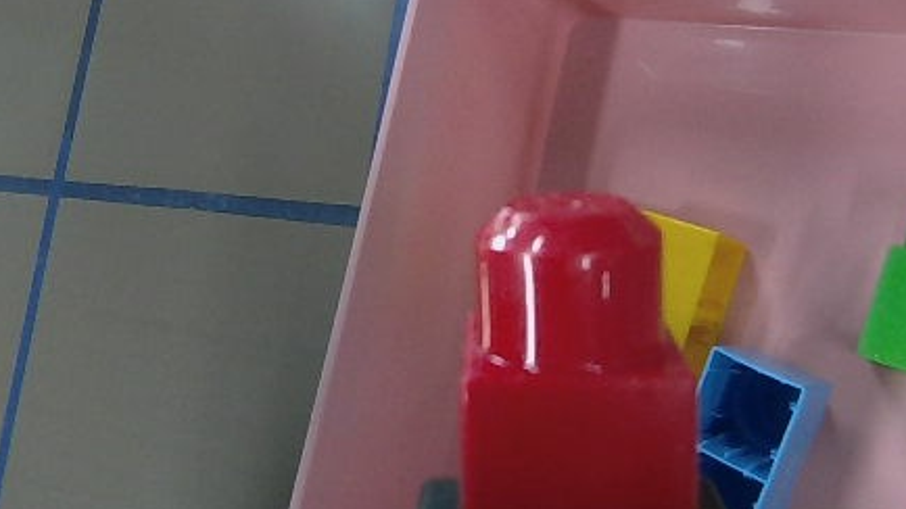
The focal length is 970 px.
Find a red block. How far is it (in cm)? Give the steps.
Position in the image: (581, 478)
Edge pixels: (462, 419), (696, 419)
Span in the image = 696 - 462 = 234 px
True span ~ 3.3 cm
Depth = focal length * true span / span in the image = 970 * 3.3 / 234 = 13.7 cm
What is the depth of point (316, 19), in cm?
51.1
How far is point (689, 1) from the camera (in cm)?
38.1
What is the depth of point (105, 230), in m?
0.56
